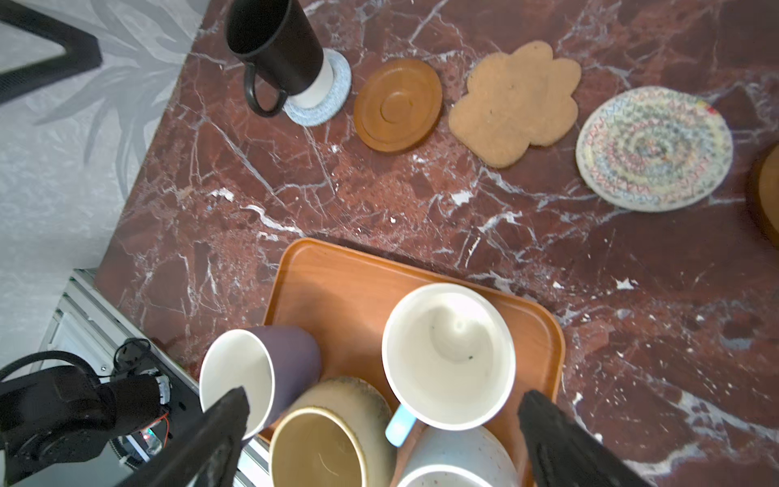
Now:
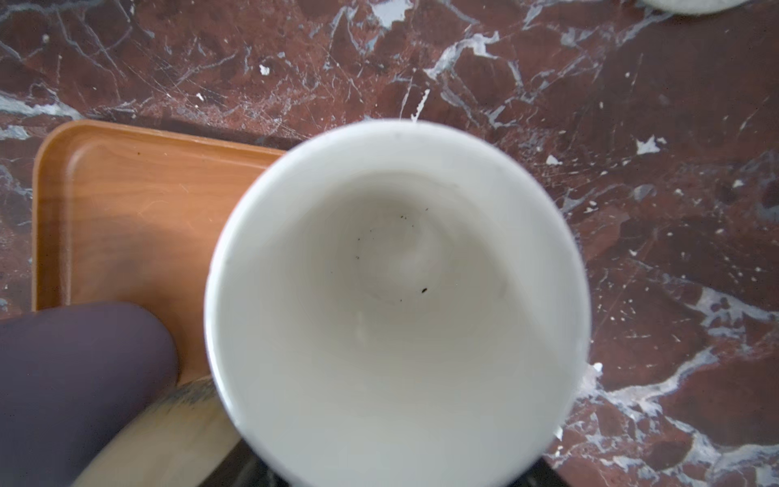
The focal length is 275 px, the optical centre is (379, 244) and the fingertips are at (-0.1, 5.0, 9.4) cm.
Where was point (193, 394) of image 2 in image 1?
[341, 379]
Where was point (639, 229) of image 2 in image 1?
[623, 338]
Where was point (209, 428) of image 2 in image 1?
[352, 394]
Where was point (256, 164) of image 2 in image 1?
[382, 266]
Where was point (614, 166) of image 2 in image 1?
[601, 294]
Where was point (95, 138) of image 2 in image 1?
[308, 245]
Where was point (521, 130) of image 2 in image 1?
[536, 265]
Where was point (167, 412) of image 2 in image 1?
[332, 384]
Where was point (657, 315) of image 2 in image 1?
[644, 405]
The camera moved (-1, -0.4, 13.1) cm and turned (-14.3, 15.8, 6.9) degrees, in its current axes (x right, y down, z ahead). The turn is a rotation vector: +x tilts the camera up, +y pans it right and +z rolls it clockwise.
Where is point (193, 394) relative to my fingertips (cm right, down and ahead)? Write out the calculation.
In image 1: (341, 379)
Lens distortion: small
Corrected for the turn = (341, 379) rotated by (14.3, -15.8, -6.9) degrees = (278, 316)
Disparity in x = 278 - 193 = 85 px
Pixels from centre = 278 - 379 = -101 px
Depth = (focal length * move right - pixels from centre * move ahead) / disparity = (275 * (-1) - (-101) * 13.1) / 85 = (-275 - (-1323.1)) / 85 = 1048.1 / 85 = 12.3 cm
Right of the camera ~ -8.3 cm
Down from the camera ~ 6.3 cm
From the fingertips = (right, down, depth) - fingertips = (-8.3, 6.3, 12.3) - (-0.1, 5.0, 9.4) = (-8.2, 1.3, 2.9) cm
Between the fingers? no
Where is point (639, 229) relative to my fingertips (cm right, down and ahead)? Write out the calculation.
In image 1: (623, 338)
Lens distortion: small
Corrected for the turn = (623, 338) rotated by (14.3, -15.8, -6.9) degrees = (510, 237)
Disparity in x = 510 - 639 = -129 px
Pixels from centre = 510 - 379 = 131 px
Depth = (focal length * move right - pixels from centre * move ahead) / disparity = (275 * (-1) - 131 * 13.1) / (-129) = (-275 - 1716.1) / (-129) = -1991.1 / (-129) = 15.4 cm
Right of the camera = (x - centre x) * depth / focal length = (639 - 379) * 15.4 / 275 = 14.6 cm
Down from the camera = (y - centre y) * depth / focal length = (229 - 244) * 15.4 / 275 = -0.8 cm
From the fingertips = (right, down, depth) - fingertips = (14.6, -0.8, 15.4) - (-0.1, 5.0, 9.4) = (14.7, -5.8, 6.0) cm
Between the fingers? no
